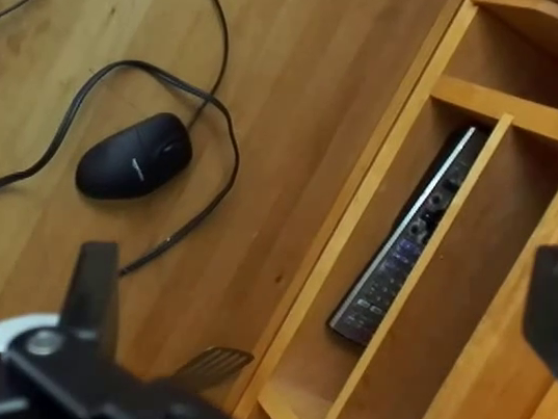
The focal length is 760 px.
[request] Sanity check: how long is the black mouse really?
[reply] About 0.107 m.
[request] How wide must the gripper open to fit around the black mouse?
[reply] About 0.059 m.
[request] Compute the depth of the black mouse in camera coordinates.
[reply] About 0.650 m.
